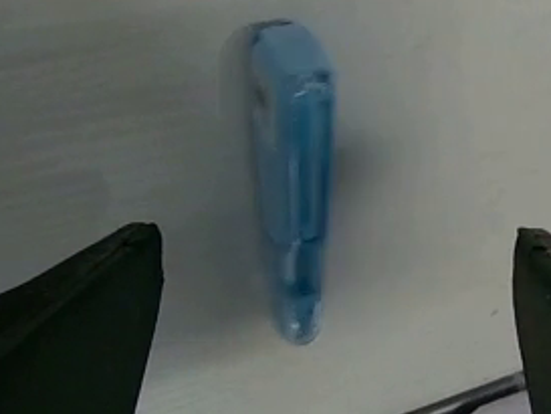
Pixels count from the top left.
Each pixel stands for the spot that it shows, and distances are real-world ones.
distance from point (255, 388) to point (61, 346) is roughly 136 millimetres
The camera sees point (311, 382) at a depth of 243 millimetres.
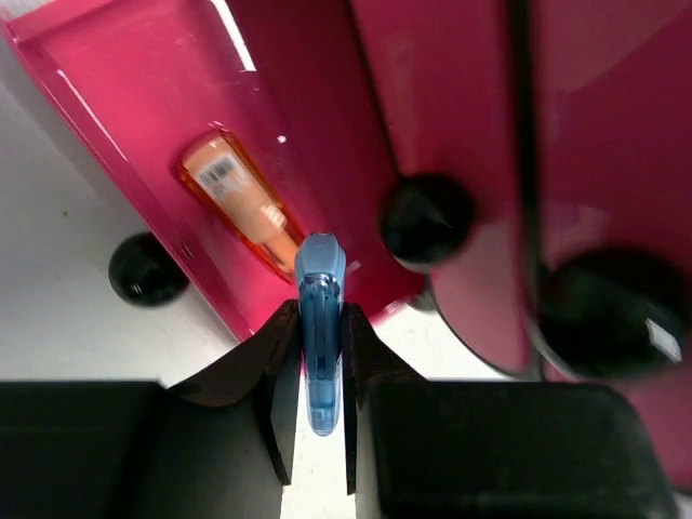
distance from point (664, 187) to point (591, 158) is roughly 14 millimetres
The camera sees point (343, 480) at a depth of 354 millimetres.
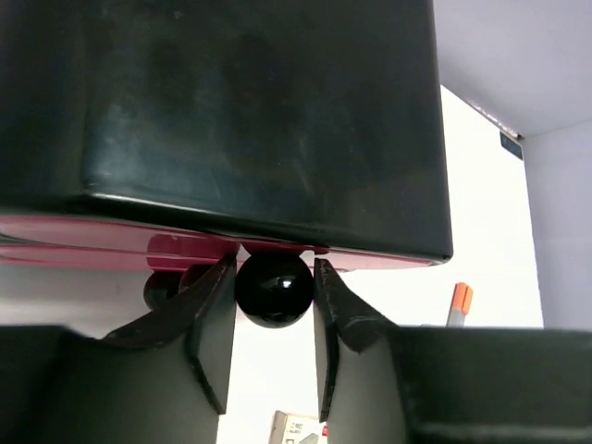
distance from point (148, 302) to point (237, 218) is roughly 152 millimetres
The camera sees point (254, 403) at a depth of 295 millimetres.
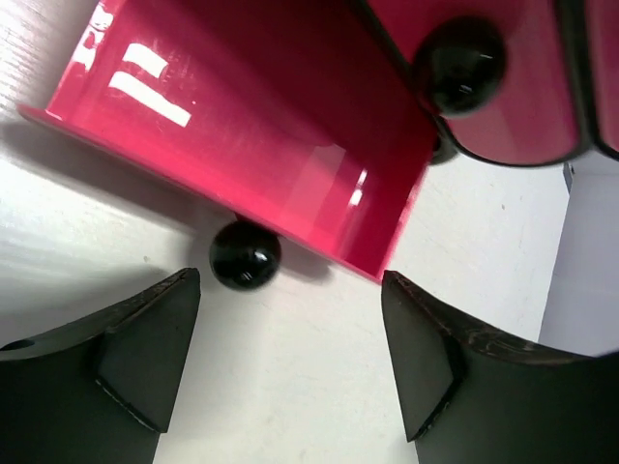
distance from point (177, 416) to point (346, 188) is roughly 151 millimetres
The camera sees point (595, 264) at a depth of 750 millimetres.
